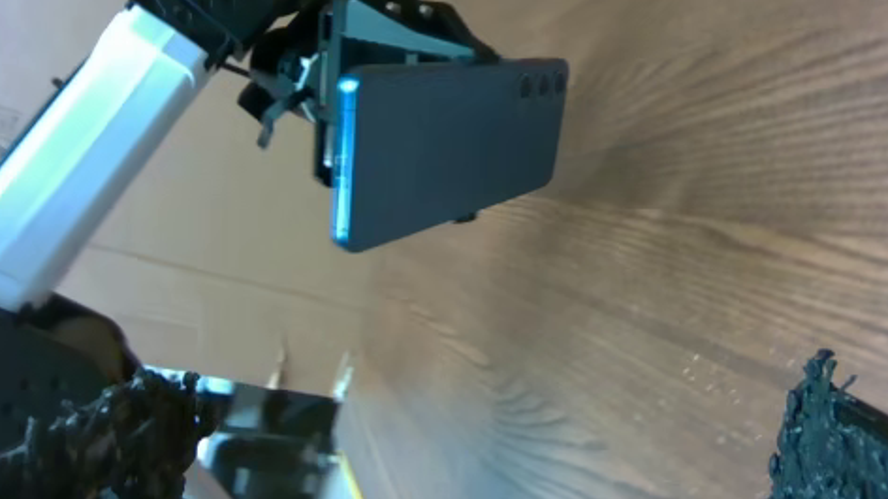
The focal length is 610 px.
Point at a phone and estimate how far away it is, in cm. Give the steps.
Location: (446, 127)
Edge pixels: (446, 63), (452, 221)
Size in the image = sqrt((452 - 446)^2 + (221 - 63)^2) = 158 px
True size: about 7.6 cm
Distance = focal length * true size / size in the image = 610 * 7.6 / 158 = 29.3 cm
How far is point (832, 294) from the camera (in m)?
0.300
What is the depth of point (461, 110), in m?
0.277
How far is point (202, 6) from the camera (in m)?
0.352
